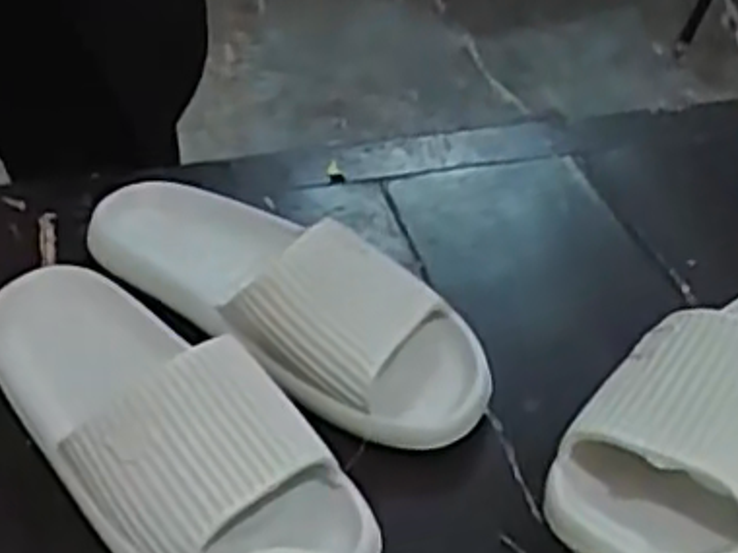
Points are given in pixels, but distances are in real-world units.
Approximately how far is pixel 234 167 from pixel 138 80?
0.317 m

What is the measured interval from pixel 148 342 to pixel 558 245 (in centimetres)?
30.1

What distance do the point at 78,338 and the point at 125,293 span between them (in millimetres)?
43

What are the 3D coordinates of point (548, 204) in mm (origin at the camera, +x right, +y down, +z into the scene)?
(124, -50, 770)

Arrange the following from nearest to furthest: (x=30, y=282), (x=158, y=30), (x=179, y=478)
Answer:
(x=179, y=478) < (x=30, y=282) < (x=158, y=30)

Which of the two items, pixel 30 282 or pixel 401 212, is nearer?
pixel 30 282

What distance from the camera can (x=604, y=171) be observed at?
2.671 ft

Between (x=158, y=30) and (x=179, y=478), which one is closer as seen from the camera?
(x=179, y=478)

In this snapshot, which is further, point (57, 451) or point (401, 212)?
point (401, 212)

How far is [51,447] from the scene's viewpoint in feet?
1.800

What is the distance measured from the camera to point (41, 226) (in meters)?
0.718

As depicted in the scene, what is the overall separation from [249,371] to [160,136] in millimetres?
649

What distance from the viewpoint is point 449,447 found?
1.913 ft

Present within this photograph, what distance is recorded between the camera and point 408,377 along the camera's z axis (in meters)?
0.596

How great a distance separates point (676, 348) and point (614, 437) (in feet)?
0.185

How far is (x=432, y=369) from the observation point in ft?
1.974

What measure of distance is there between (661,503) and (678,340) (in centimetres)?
8.0

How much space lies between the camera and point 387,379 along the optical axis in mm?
590

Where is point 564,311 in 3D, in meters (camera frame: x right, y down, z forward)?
(0.126, 0.022, 0.724)

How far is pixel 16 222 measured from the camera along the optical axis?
2.377 ft

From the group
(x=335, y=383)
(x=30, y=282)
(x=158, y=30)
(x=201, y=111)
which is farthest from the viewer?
(x=201, y=111)

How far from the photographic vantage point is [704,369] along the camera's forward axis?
1.699 ft

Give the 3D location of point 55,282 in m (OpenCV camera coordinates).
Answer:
(-0.185, 0.004, 0.641)
